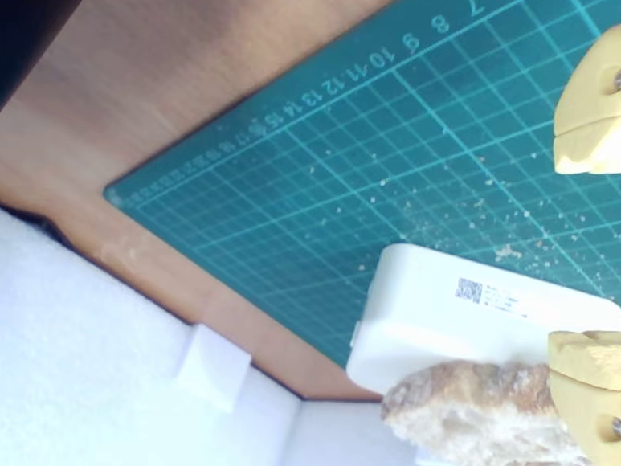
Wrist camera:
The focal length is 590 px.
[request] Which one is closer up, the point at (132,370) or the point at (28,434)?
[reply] the point at (28,434)
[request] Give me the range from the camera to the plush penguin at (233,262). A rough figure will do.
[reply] no plush penguin visible
